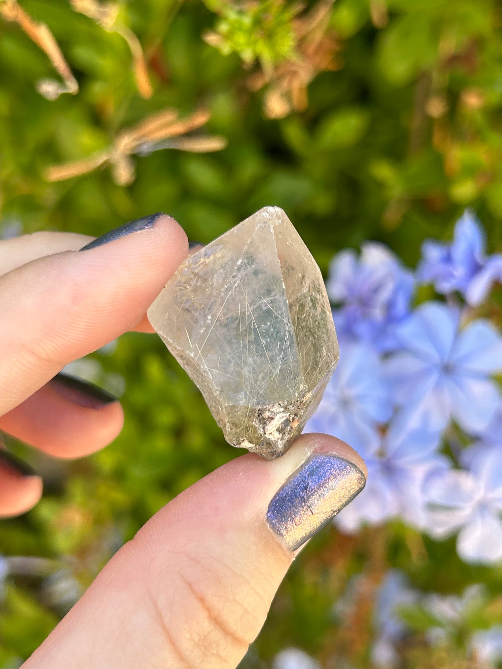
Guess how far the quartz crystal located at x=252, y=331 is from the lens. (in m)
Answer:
0.124 m
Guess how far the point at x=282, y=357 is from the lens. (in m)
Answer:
0.124 m
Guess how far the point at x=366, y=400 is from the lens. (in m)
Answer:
0.148 m
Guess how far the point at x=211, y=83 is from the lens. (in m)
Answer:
0.180 m
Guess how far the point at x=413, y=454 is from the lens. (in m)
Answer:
0.145 m
